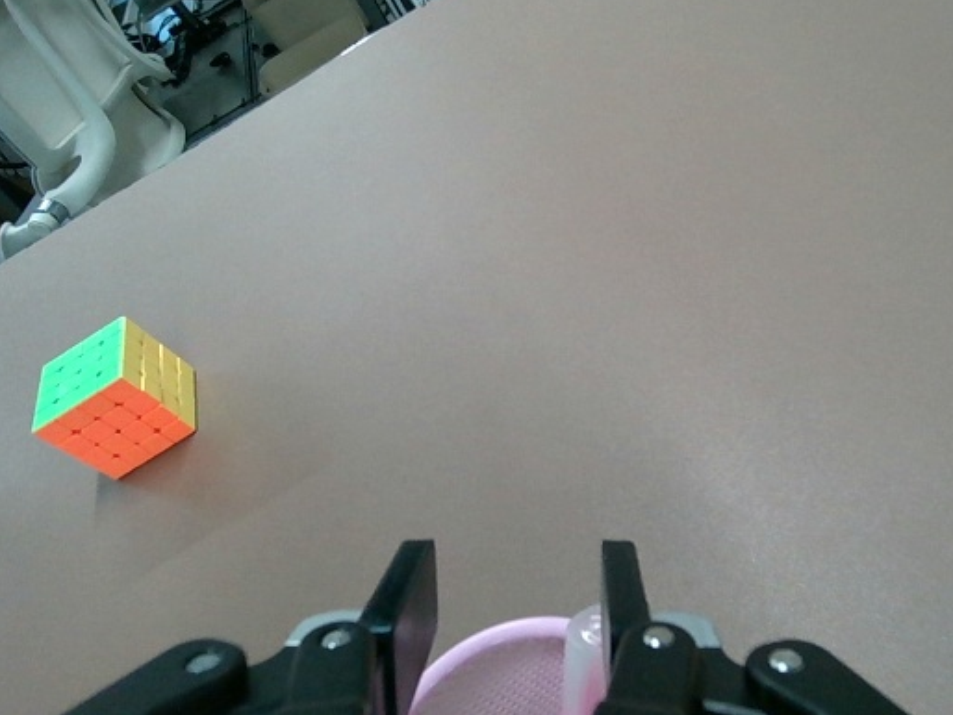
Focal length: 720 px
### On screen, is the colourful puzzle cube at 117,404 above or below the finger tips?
above

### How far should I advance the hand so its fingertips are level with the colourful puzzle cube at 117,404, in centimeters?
24.2 centimeters

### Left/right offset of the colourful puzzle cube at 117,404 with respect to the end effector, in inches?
9.5 inches left

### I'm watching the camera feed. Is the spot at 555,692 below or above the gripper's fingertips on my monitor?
below

